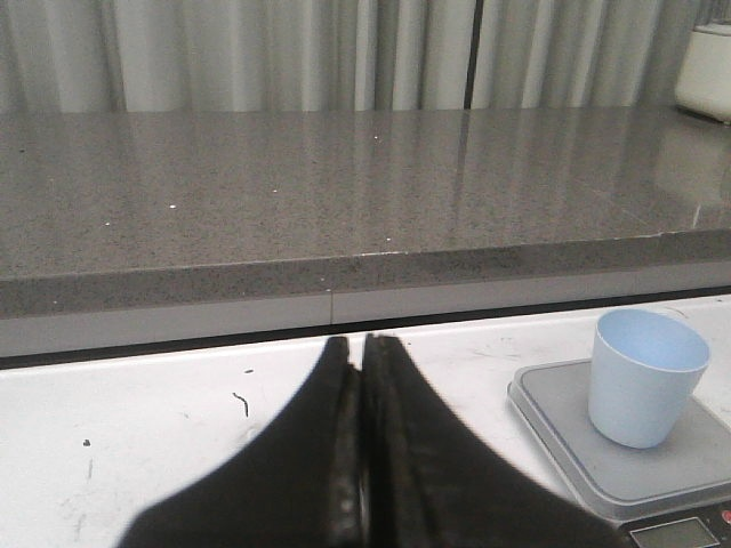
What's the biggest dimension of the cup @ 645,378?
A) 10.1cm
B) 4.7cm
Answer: A) 10.1cm
